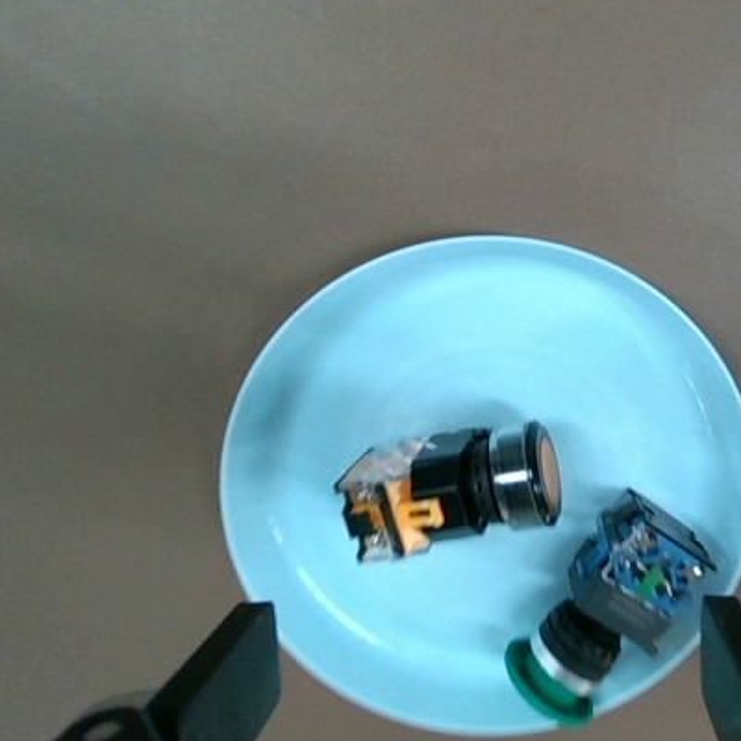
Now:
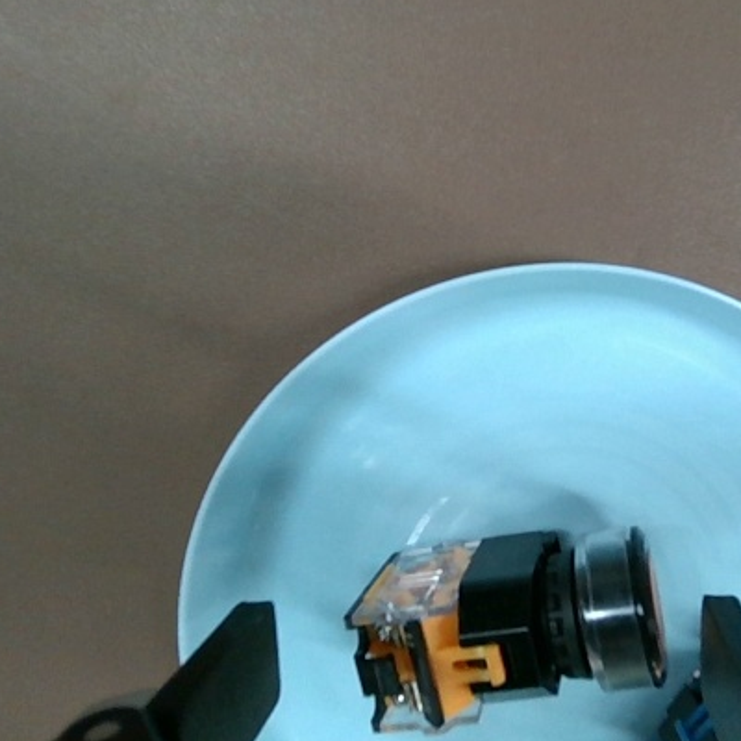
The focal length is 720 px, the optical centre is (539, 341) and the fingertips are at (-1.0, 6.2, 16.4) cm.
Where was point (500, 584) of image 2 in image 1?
[438, 461]
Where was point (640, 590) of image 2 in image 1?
[531, 461]
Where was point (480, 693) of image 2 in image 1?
[429, 533]
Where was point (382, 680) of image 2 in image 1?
[362, 527]
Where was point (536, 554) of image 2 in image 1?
[466, 442]
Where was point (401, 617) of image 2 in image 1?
[372, 483]
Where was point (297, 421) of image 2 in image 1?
[296, 352]
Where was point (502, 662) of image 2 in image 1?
[441, 510]
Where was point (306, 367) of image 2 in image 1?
[300, 315]
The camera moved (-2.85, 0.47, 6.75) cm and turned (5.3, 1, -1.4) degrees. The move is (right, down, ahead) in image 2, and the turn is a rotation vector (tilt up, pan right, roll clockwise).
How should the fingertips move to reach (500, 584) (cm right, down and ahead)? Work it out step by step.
Same point in image 1: (438, 461)
Lens distortion: small
Corrected for the turn = (438, 461) rotated by (-5.3, -1, 1.4) degrees = (419, 528)
Parallax in x = 419 − 500 = -81 px
Pixels from centre = 419 − 539 = -120 px
Depth = (focal length × move right − pixels from centre × move ahead) ÷ parallax = (720 × (-2.85) − (-120) × 6.75) ÷ (-81) = (-2052 − (-810)) ÷ (-81) = -1242 ÷ (-81) = 15.3 cm
Right of the camera = (x − centre x) × depth ÷ focal length = (500 − 539) × 15.3 ÷ 720 = -0.8 cm
Down from the camera = (y − centre y) × depth ÷ focal length = (584 − 341) × 15.3 ÷ 720 = 5.2 cm
Offset = (right, down, depth) − fingertips = (-0.8, 5.2, 15.3) − (-1.0, 6.2, 16.4) = (0.2, -1.0, -1.1) cm
Would the fingertips close on that exact spot? maybe
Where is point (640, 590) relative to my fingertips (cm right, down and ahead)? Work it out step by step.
Same point in image 1: (531, 461)
Lens distortion: small
Corrected for the turn = (531, 461) rotated by (-5.3, -1, 1.4) degrees = (514, 530)
Parallax in x = 514 − 640 = -126 px
Pixels from centre = 514 − 539 = -25 px
Depth = (focal length × move right − pixels from centre × move ahead) ÷ parallax = (720 × (-2.85) − (-25) × 6.75) ÷ (-126) = (-2052 − (-168.75)) ÷ (-126) = -1883.25 ÷ (-126) = 14.9 cm
Right of the camera = (x − centre x) × depth ÷ focal length = (640 − 539) × 14.9 ÷ 720 = 2.1 cm
Down from the camera = (y − centre y) × depth ÷ focal length = (590 − 341) × 14.9 ÷ 720 = 5.2 cm
Offset = (right, down, depth) − fingertips = (2.1, 5.2, 14.9) − (-1.0, 6.2, 16.4) = (3.1, -1.0, -1.5) cm
Would the fingertips close on that exact spot? maybe
